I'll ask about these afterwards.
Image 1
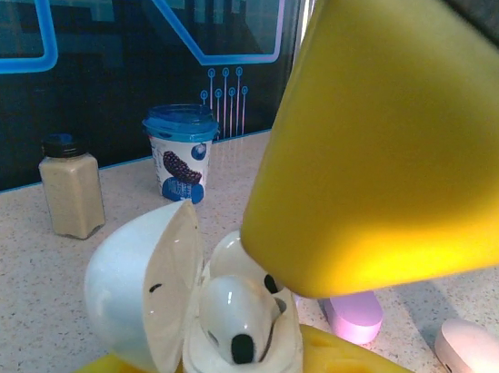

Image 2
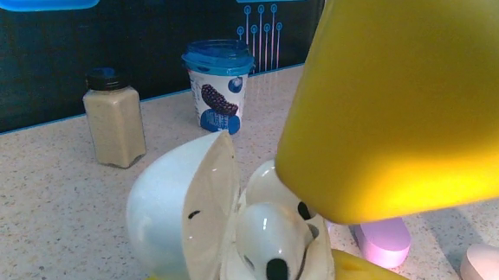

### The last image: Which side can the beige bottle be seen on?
left

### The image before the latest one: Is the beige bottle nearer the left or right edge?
left

